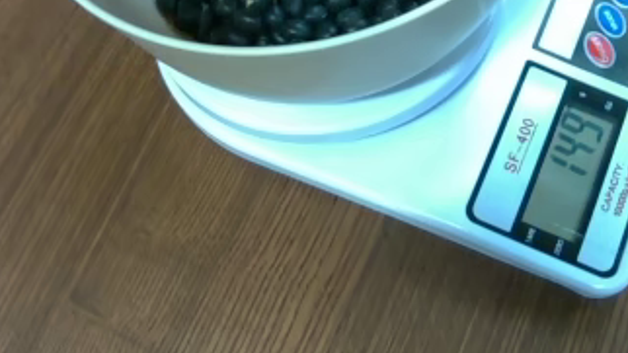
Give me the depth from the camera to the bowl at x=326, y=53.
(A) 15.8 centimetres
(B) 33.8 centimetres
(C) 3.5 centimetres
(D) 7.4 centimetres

A

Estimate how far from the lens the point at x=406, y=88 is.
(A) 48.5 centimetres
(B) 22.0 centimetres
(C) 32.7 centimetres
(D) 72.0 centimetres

B

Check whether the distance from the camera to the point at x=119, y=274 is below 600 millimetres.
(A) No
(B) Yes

B

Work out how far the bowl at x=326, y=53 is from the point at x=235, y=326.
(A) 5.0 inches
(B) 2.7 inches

A

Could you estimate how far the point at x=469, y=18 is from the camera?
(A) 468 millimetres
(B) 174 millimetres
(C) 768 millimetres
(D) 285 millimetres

B

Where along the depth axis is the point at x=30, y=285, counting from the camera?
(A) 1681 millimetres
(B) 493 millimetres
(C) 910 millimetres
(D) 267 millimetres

D

